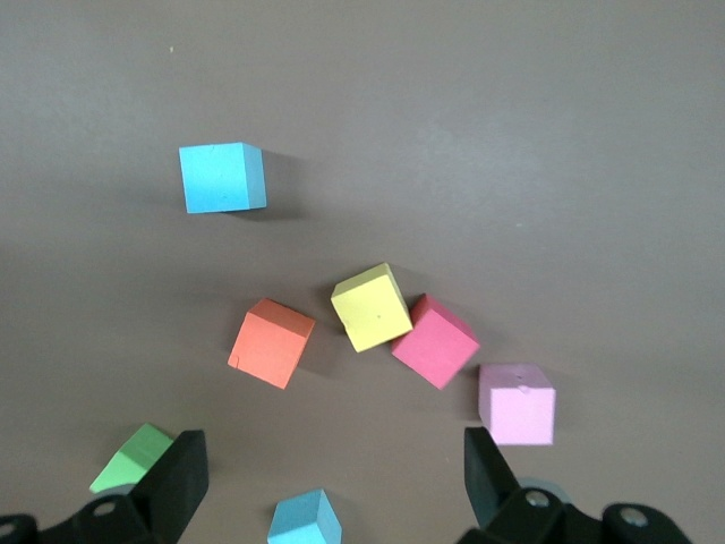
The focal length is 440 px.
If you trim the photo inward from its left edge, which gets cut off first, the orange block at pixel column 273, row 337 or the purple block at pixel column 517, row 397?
The orange block.
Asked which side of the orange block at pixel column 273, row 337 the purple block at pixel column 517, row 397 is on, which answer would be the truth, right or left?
Right.
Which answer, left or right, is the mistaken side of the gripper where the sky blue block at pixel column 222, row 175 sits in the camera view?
Right.
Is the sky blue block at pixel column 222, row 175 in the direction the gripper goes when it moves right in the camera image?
No.
